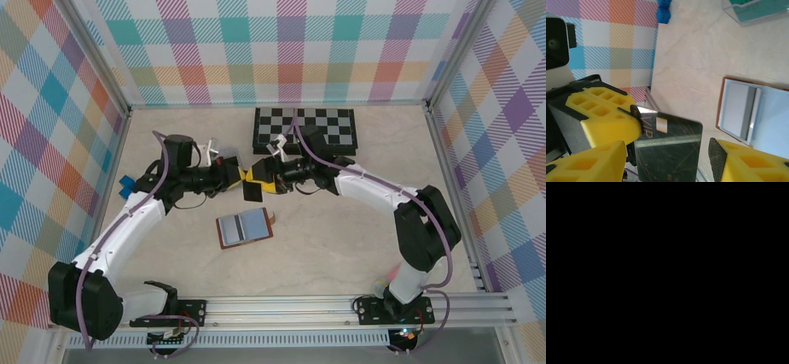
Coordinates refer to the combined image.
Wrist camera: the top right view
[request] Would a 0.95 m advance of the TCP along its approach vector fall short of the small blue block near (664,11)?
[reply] no
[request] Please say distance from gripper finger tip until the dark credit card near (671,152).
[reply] roughly 1.9 cm
